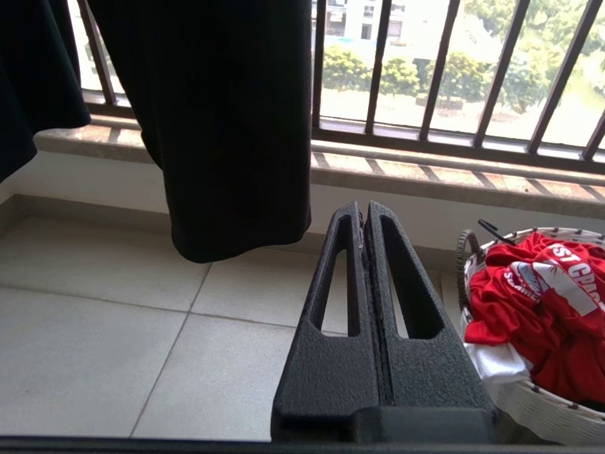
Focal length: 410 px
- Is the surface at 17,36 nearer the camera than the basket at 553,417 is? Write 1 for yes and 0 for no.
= 1
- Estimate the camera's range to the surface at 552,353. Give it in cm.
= 50.1
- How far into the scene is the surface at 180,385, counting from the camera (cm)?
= 82.1
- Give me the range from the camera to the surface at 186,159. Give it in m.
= 0.367
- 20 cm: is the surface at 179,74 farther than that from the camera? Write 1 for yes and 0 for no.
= 1
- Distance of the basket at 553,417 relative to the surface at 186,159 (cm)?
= 52.8
